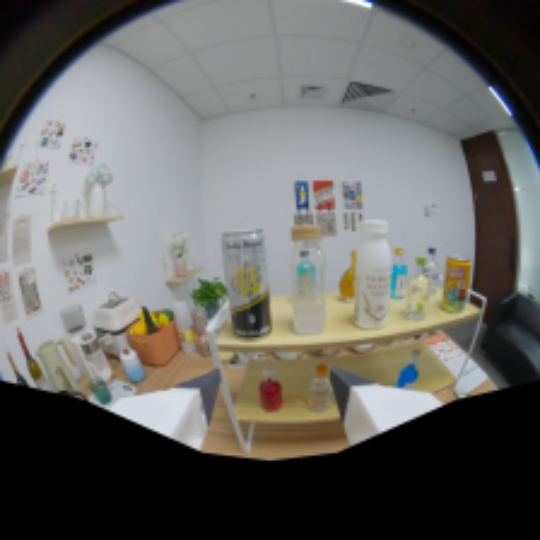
What's the z-distance of the white bottle at column 372, row 276 from the camera? Round it.
Answer:
~25 centimeters.
How wide must the gripper open to fit around the dark can at column 247, row 285? Round it.
Answer:
~5 centimeters.
The dark can at column 247, row 285 — depth? Round it.
Answer:
~25 centimeters.
I want to know how far the shelf at column 362, row 329 is from the camera. Round it.
Answer:
~27 centimeters.
